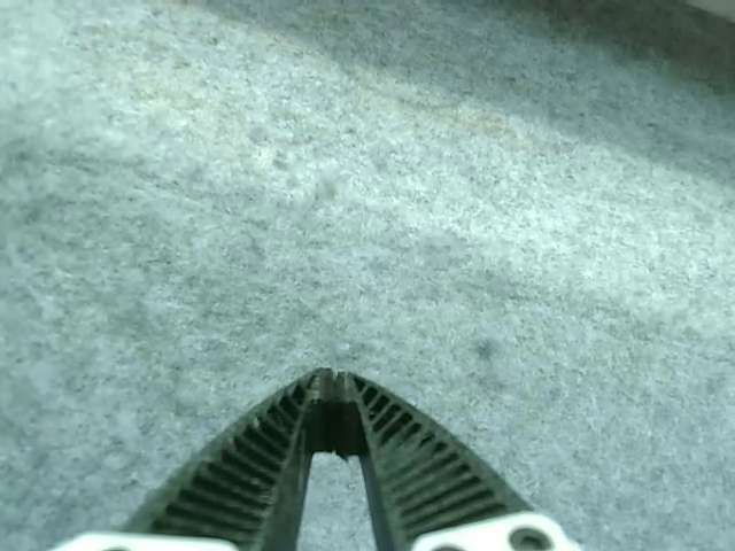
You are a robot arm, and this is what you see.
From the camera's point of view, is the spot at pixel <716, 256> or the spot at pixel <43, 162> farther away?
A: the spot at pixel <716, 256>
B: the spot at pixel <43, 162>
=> A
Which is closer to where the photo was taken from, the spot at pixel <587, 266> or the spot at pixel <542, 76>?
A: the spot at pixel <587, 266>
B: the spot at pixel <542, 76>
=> A
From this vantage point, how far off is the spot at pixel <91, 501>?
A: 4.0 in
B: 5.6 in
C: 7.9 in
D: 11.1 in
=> B
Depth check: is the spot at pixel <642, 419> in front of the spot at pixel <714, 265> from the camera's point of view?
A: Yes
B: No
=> A
